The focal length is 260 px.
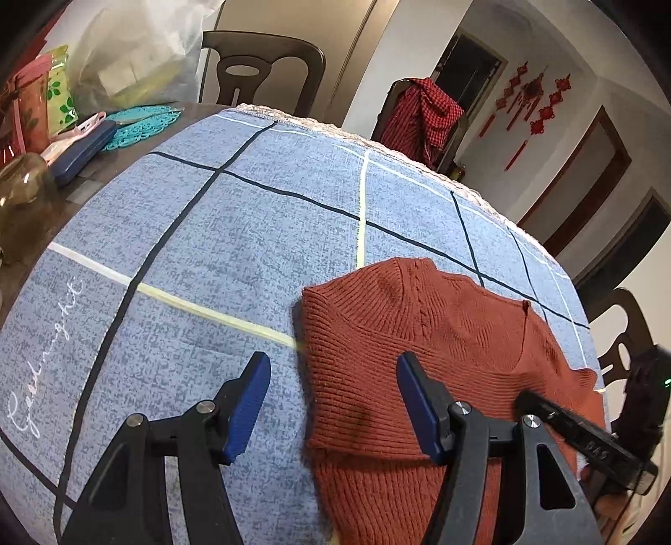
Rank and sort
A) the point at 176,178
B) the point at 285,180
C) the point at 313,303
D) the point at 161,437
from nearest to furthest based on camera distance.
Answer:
the point at 161,437 < the point at 313,303 < the point at 176,178 < the point at 285,180

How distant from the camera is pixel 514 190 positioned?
1866 millimetres

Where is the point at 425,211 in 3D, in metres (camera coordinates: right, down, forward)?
(0.131, -0.106, 0.329)

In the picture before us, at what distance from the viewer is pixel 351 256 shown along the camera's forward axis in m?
0.223

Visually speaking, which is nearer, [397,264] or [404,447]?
[404,447]

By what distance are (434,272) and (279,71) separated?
0.604 m

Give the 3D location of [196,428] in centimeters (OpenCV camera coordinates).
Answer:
(-4.1, 4.3, 6.3)

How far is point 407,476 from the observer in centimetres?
11.7

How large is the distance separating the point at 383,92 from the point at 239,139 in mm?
1415

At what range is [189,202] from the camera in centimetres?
19.1

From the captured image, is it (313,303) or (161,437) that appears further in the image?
(313,303)

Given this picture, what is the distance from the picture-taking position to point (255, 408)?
0.297 feet

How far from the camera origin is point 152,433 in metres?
0.061

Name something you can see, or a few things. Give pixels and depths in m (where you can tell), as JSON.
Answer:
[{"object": "cloth", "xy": [189, 251], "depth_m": 0.165}, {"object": "white plastic bag", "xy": [139, 63]}, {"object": "dark case", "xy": [80, 151]}, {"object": "sweater", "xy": [440, 336], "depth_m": 0.189}, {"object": "teal mat", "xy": [143, 121], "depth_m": 0.271}, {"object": "red garment", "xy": [424, 117], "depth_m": 0.820}]

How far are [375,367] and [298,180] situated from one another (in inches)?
8.34

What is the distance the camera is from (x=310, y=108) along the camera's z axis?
20.74 inches

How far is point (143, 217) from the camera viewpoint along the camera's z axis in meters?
0.164

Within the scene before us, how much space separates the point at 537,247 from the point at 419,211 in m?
0.401
